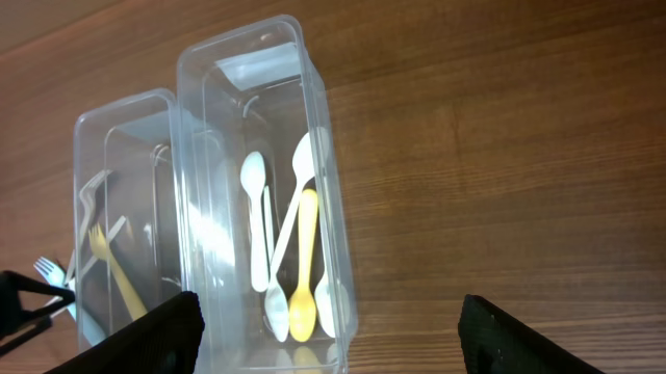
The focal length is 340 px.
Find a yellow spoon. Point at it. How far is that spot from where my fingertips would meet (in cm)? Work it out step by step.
Where the fingertips would meet: at (329, 309), depth ~ 9.5 cm
Yellow spoon: at (302, 301), depth ~ 35.0 cm
Ahead = object depth - fingertip depth = 35.0 - 9.5 = 25.5 cm
Right of the fingertips ~ -2.8 cm
Down from the fingertips ~ 8.6 cm
Total distance = sqrt(ahead**2 + right**2 + down**2) = sqrt(25.5**2 + (-2.8)**2 + 8.6**2) = 27.1 cm
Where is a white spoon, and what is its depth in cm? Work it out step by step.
Location: (253, 170)
Edges: (252, 152), (256, 290)
Size in the image = sqrt((256 - 252)**2 + (290 - 152)**2) = 138 px
Physical size ~ 15.7 cm
Depth = focal length * physical size / size in the image = 340 * 15.7 / 138 = 38.7 cm
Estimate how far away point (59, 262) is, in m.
0.466
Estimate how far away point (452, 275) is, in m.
0.326
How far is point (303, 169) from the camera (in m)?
0.373
